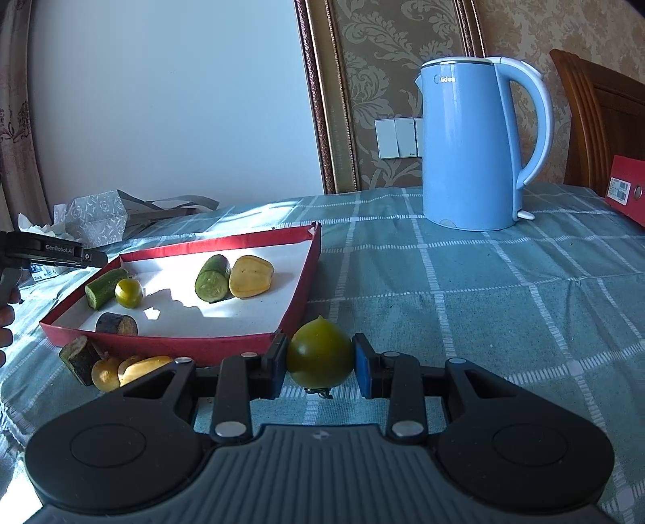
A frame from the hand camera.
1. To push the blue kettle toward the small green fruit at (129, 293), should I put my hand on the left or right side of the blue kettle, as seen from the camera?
right
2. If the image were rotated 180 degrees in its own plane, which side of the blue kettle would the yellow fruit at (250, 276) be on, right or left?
right
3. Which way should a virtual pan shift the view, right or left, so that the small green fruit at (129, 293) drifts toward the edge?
right
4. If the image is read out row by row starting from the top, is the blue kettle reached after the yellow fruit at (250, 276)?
no
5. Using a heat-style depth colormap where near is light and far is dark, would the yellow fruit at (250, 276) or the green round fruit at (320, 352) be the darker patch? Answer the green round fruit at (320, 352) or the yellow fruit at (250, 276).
the yellow fruit
